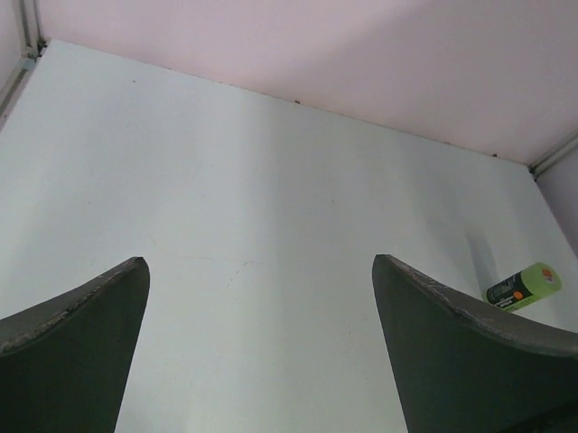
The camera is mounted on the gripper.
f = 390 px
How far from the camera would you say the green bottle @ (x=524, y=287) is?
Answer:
Somewhere near 62.2 centimeters.
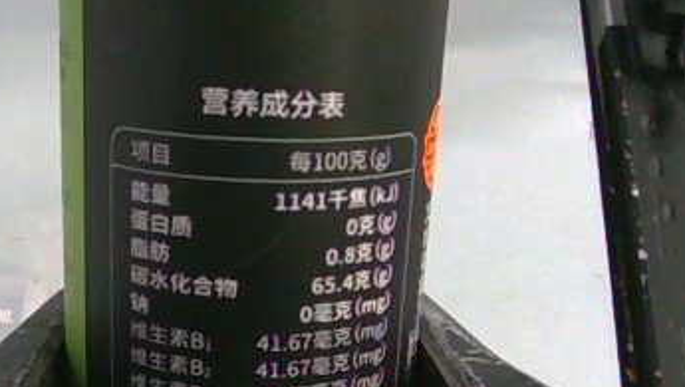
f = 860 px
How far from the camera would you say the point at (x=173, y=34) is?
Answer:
Somewhere near 8.9 centimeters.
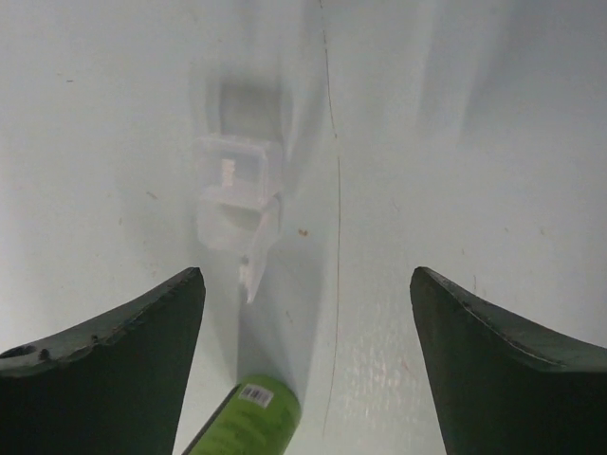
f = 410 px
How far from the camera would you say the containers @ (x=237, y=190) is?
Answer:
Somewhere near 19.6 centimeters.
